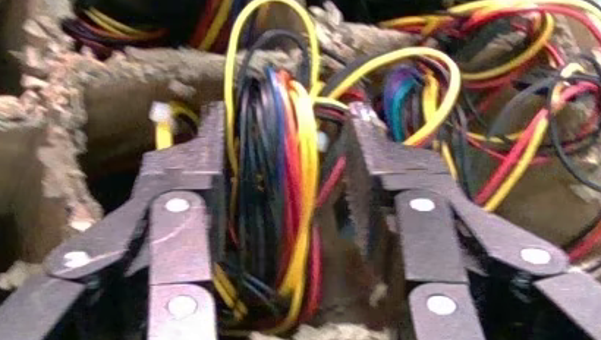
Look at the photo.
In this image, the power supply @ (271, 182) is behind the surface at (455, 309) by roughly seventy-seven millimetres.
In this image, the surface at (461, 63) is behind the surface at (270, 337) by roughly forty-six millimetres.
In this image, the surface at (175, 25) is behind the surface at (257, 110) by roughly sixty-four millimetres.
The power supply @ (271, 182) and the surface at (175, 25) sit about ninety-four millimetres from each other.
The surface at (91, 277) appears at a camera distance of eighty-nine millimetres.
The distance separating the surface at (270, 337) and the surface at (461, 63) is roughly one hundred thirteen millimetres.
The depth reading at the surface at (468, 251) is one hundred three millimetres.
